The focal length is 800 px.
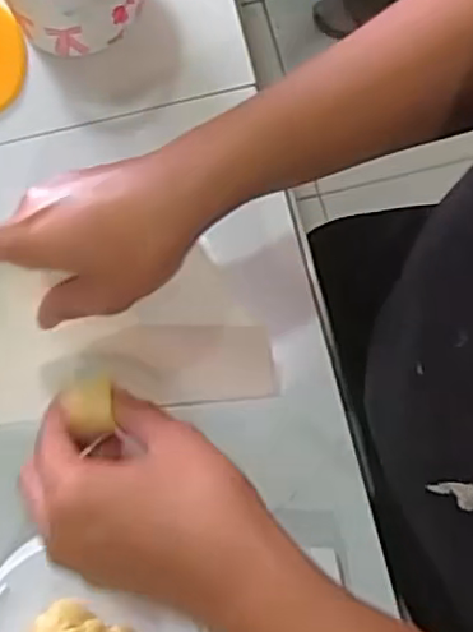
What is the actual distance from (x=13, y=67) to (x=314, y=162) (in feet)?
0.844

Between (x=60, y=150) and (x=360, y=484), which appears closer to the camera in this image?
(x=360, y=484)

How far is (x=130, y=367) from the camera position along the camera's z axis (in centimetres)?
45.0

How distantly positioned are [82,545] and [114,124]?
0.924 feet

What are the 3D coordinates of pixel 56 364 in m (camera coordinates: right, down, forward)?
(-0.099, 0.025, 0.444)

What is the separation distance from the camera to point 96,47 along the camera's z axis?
1.686ft

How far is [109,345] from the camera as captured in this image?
438 millimetres

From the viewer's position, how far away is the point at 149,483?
34.2 centimetres

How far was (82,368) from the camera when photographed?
448 mm

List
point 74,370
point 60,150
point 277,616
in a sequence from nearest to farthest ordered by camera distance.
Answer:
point 277,616
point 74,370
point 60,150

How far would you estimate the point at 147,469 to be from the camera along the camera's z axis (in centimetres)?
34.6

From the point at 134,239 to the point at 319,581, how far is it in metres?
0.160

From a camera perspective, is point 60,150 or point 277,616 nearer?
point 277,616

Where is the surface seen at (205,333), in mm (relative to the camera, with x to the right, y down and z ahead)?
(-17, 8, 435)

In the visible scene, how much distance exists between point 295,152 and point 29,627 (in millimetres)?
264

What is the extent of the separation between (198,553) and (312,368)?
6.49 inches

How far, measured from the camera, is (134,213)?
36.0 centimetres

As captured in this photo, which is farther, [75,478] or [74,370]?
[74,370]

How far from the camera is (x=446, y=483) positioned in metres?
0.329

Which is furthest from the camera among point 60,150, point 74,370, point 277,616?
point 60,150

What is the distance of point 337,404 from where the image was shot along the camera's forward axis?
1.536 feet

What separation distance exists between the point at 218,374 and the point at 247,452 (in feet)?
0.155

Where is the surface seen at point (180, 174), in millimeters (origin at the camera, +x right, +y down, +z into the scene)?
(-26, -65, 358)
